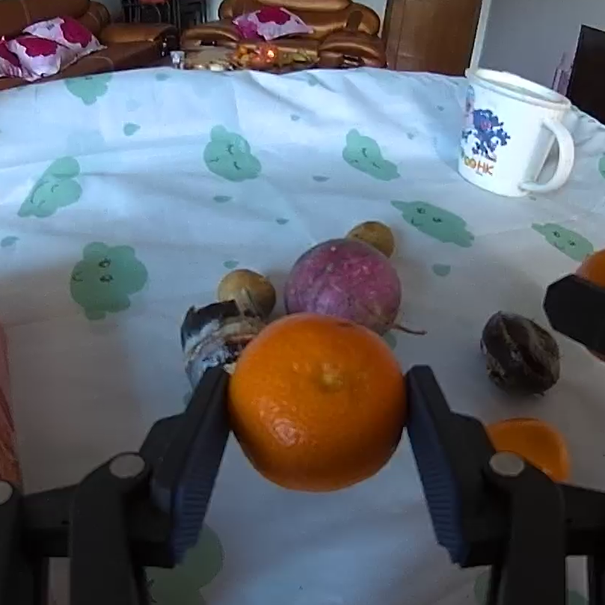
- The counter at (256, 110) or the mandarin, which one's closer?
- the mandarin
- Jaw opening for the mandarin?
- around 4.2 centimeters
